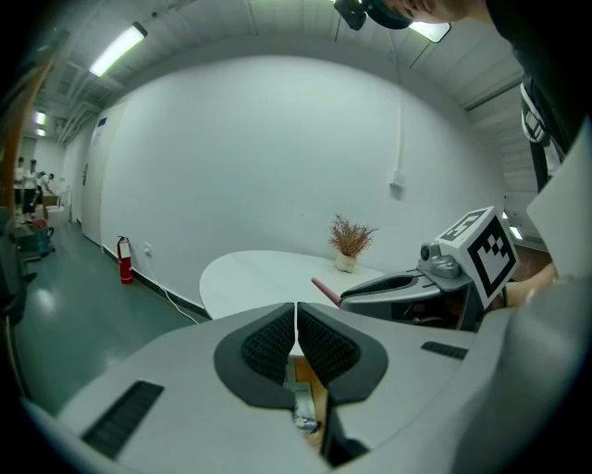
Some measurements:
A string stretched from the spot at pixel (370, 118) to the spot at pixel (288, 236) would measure 0.944 m.
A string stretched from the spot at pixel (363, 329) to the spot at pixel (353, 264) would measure 0.658 m.
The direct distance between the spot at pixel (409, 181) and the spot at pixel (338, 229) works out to 0.614 m.
